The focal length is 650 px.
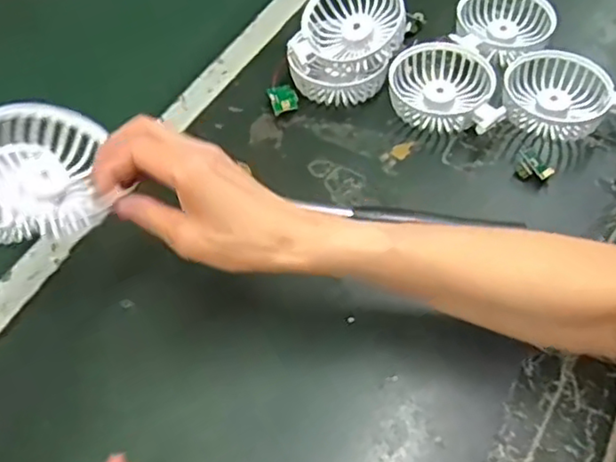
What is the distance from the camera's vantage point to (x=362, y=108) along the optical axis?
578mm

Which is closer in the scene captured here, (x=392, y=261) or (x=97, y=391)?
(x=392, y=261)

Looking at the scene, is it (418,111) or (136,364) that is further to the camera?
(418,111)

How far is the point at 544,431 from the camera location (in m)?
0.404

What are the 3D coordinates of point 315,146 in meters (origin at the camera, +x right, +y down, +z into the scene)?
(0.006, -0.072, 0.550)

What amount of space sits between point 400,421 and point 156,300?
7.54 inches

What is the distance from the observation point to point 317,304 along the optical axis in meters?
0.474

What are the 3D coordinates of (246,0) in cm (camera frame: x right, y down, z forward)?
(-7.6, -28.9, 82.1)

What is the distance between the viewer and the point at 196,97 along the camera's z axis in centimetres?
61.1

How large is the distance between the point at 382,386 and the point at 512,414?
3.36 inches

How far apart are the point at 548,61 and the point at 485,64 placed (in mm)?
59

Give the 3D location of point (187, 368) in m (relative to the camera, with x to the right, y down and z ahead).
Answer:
(-0.082, 0.093, 0.445)

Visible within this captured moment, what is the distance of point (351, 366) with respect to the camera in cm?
43.6

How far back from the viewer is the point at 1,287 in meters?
0.506

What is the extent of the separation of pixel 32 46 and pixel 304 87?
447mm

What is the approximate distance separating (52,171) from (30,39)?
0.510m

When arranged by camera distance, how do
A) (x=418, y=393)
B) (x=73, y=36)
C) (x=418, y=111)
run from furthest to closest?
1. (x=73, y=36)
2. (x=418, y=111)
3. (x=418, y=393)

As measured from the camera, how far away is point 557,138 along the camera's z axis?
1.775 feet

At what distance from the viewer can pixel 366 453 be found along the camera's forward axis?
0.403 meters

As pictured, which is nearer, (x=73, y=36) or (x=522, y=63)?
(x=522, y=63)

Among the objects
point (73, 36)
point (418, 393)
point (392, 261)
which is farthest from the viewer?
point (73, 36)

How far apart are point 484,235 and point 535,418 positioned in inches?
4.96

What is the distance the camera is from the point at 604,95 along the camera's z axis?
548 mm
